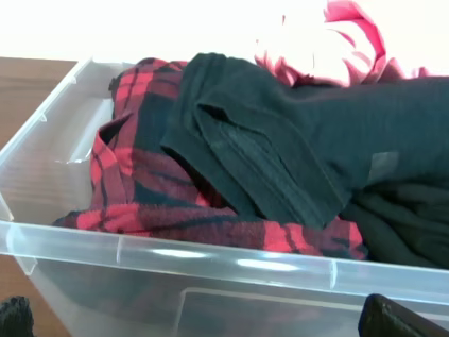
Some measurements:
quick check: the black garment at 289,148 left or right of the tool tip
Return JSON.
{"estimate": "right"}
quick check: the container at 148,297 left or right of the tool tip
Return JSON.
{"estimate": "left"}
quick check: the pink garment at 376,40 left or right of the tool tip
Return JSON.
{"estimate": "right"}
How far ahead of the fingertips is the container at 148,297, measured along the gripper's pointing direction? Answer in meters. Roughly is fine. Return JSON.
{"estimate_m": 0.06}
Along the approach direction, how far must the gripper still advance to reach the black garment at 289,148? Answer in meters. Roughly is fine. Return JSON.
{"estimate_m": 0.10}
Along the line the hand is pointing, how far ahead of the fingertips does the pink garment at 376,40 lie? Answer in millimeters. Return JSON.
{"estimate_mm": 169}
